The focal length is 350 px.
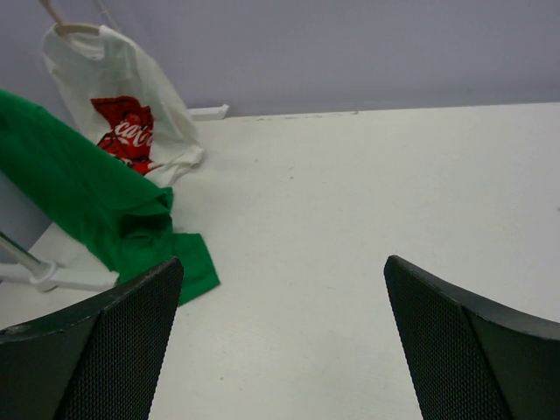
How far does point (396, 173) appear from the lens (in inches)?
24.06

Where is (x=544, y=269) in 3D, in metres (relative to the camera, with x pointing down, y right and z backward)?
(0.069, 0.332, -0.437)

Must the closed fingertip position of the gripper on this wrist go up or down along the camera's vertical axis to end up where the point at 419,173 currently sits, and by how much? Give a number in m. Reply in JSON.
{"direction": "up", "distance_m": 0.091}

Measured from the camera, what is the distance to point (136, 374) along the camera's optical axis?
103 mm

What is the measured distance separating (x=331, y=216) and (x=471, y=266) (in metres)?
0.225

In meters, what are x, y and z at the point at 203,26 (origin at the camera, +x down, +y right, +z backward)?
(-0.418, -0.185, -0.756)

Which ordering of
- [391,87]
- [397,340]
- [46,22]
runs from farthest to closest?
[46,22] → [391,87] → [397,340]

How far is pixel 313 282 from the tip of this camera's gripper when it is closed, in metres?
0.381

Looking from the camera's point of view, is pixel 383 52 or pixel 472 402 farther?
pixel 383 52

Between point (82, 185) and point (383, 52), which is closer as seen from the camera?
point (82, 185)

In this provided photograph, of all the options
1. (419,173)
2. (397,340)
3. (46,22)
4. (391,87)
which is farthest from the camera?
(46,22)

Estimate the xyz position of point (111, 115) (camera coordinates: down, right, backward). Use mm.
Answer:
(-243, -429, -834)

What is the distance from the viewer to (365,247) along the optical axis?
0.533m

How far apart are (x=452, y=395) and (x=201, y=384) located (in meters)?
0.446

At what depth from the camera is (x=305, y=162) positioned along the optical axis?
2.293 ft

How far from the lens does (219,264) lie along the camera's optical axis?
591mm

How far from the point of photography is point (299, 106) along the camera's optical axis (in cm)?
84.3

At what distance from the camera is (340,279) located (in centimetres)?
51.0

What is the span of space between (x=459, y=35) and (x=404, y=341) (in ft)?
2.194

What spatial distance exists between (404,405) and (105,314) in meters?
0.396

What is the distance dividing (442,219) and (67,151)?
0.566 metres

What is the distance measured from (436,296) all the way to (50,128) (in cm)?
53.8

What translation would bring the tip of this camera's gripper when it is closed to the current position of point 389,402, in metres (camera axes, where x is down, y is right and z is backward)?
(0.197, 0.119, -0.242)

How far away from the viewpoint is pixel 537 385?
60mm

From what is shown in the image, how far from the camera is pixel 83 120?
88.3 cm

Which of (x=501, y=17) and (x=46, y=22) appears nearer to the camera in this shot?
(x=501, y=17)

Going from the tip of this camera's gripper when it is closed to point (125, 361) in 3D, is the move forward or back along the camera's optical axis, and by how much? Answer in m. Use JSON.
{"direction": "back", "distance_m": 0.052}
